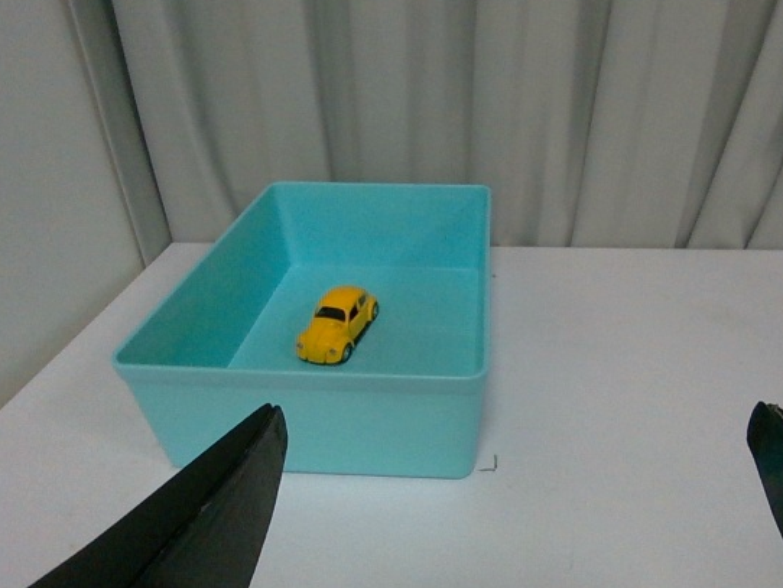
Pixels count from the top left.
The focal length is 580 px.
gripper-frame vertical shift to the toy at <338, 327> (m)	down by 0.212
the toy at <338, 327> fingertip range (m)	0.417
